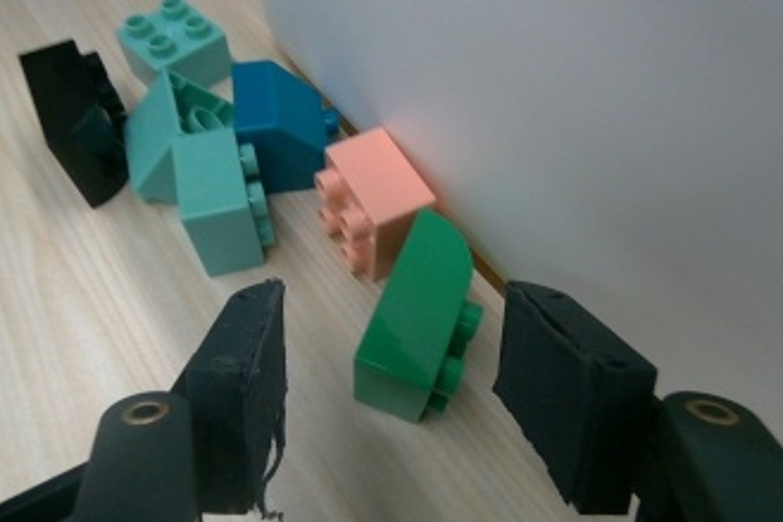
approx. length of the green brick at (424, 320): 0.05 m
